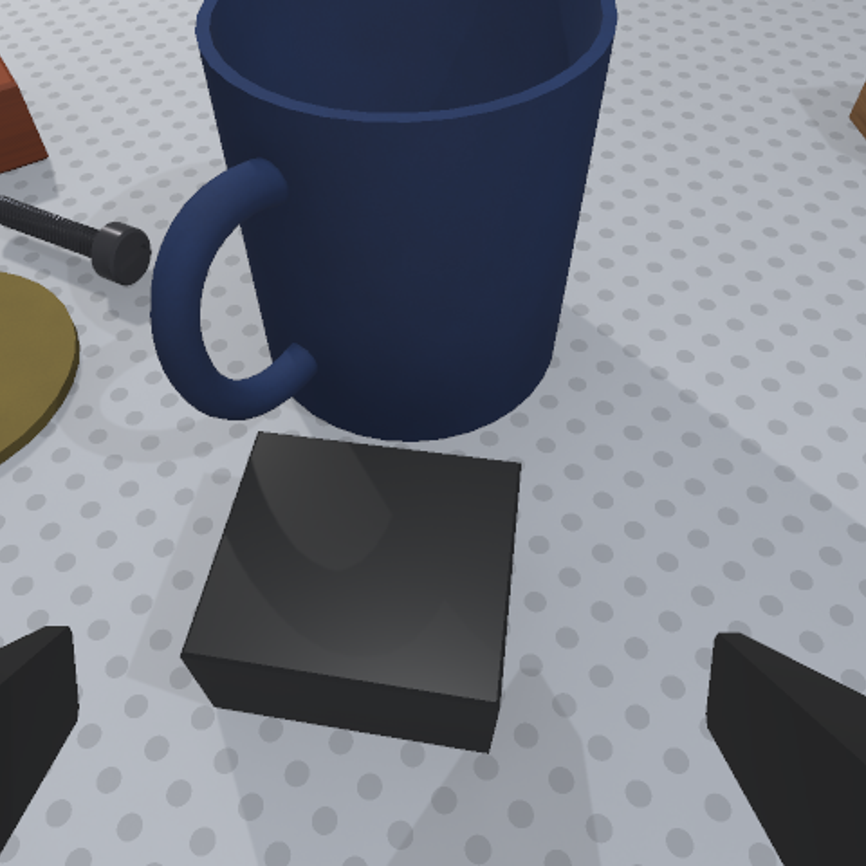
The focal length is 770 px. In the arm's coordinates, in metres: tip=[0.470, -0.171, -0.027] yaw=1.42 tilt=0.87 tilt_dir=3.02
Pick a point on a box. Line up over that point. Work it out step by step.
Box: at (361, 590)
Spot straight below the gripper: (399, 742)
Offset right in the image ≈ -0.007 m
Offset up in the image ≈ 0.020 m
Image right, in the arm's axes = (cos(yaw), sin(yaw)) = (cos(1.42), sin(1.42)) = (0.150, 0.989)
Image up, in the arm's axes = (-sin(yaw), cos(yaw)) = (-0.989, 0.150)
Move = offset right × image right + offset up × image up = -0.007 × (0.150, 0.989) + 0.020 × (-0.989, 0.150) = (-0.021, -0.004) m
Goal = tip + move = (0.470, -0.171) + (-0.021, -0.004) = (0.449, -0.175) m
Length of the move = √((-0.021)² + (-0.004)²) = 0.021 m
Already lined up (within 0.02 m)? 0.021 ≥ 0.02, so no
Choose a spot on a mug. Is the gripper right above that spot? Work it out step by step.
Mug: at (388, 208)
Spot straight below the gripper: (399, 742)
Offset right in the image ≈ 0.000 m
Offset up in the image ≈ 0.080 m
Image right, in the arm's axes = (cos(yaw), sin(yaw)) = (cos(1.42), sin(1.42)) = (0.150, 0.989)
Image up, in the arm's axes = (-sin(yaw), cos(yaw)) = (-0.989, 0.150)
Move = offset right × image right + offset up × image up = 0.000 × (0.150, 0.989) + 0.080 × (-0.989, 0.150) = (-0.079, 0.012) m
Goal = tip + move = (0.470, -0.171) + (-0.079, 0.012) = (0.391, -0.159) m
Length of the move = √((-0.079)² + 0.012²) = 0.080 m
Lined up (within 0.02 m)? 0.080 ≥ 0.02, so no
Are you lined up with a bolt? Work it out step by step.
Bolt: at (105, 246)
Spot straight below the gripper: (399, 742)
Offset right in the image ≈ -0.092 m
Offset up in the image ≈ 0.145 m
Image right, in the arm's axes = (cos(yaw), sin(yaw)) = (cos(1.42), sin(1.42)) = (0.150, 0.989)
Image up, in the arm's axes = (-sin(yaw), cos(yaw)) = (-0.989, 0.150)
Move = offset right × image right + offset up × image up = -0.092 × (0.150, 0.989) + 0.145 × (-0.989, 0.150) = (-0.157, -0.069) m
Goal = tip + move = (0.470, -0.171) + (-0.157, -0.069) = (0.313, -0.240) m
Length of the move = √((-0.157)² + (-0.069)²) = 0.171 m
Lined up (within 0.02 m)? 0.171 ≥ 0.02, so no
